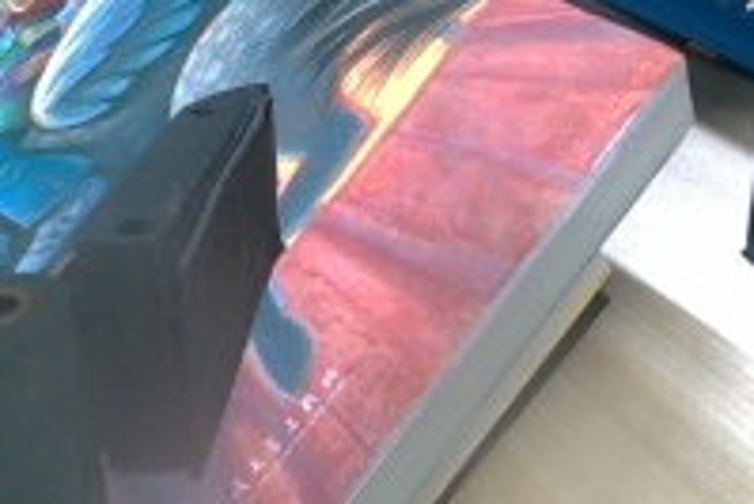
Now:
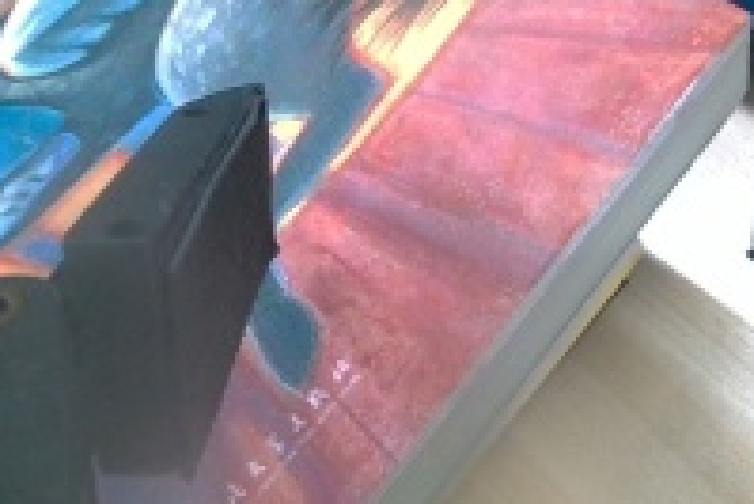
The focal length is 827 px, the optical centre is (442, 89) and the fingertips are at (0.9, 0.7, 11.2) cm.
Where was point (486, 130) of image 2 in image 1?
[455, 164]
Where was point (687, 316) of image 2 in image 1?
[664, 330]
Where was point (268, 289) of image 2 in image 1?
[267, 308]
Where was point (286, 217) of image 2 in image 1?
[282, 246]
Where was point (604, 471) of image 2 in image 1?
[588, 476]
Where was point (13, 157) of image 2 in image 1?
[46, 200]
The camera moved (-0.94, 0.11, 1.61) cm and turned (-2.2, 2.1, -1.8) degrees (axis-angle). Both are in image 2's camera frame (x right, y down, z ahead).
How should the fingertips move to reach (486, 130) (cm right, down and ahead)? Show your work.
In image 1: (455, 164)
Lens distortion: small
Without the rotation = (455, 164) rotated by (2.2, -2.1, 1.8) degrees = (423, 132)
Disparity in x = 423 - 486 = -63 px
Pixels from centre = 423 - 442 = -19 px
Depth = (focal length * move right - pixels from centre * move ahead) / disparity = (827 * (-0.94) - (-19) * 1.61) / (-63) = (-777.38 - (-30.59)) / (-63) = -746.79 / (-63) = 11.9 cm
Right of the camera = (x - centre x) * depth / focal length = (486 - 442) * 11.9 / 827 = 0.6 cm
Down from the camera = (y - centre y) * depth / focal length = (130 - 89) * 11.9 / 827 = 0.6 cm
From the fingertips = (right, down, depth) - fingertips = (0.6, 0.6, 11.9) - (0.9, 0.7, 11.2) = (-0.3, -0.1, 0.7) cm
Between the fingers? maybe
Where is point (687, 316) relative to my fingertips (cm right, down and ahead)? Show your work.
In image 1: (664, 330)
Lens distortion: small
Without the rotation = (664, 330) rotated by (2.2, -2.1, 1.8) degrees = (623, 300)
Disparity in x = 623 - 687 = -64 px
Pixels from centre = 623 - 442 = 181 px
Depth = (focal length * move right - pixels from centre * move ahead) / disparity = (827 * (-0.94) - 181 * 1.61) / (-64) = (-777.38 - 291.41) / (-64) = -1068.79 / (-64) = 16.7 cm
Right of the camera = (x - centre x) * depth / focal length = (687 - 442) * 16.7 / 827 = 4.9 cm
Down from the camera = (y - centre y) * depth / focal length = (316 - 89) * 16.7 / 827 = 4.6 cm
From the fingertips = (right, down, depth) - fingertips = (4.9, 4.6, 16.7) - (0.9, 0.7, 11.2) = (4.0, 3.9, 5.5) cm
Between the fingers? no
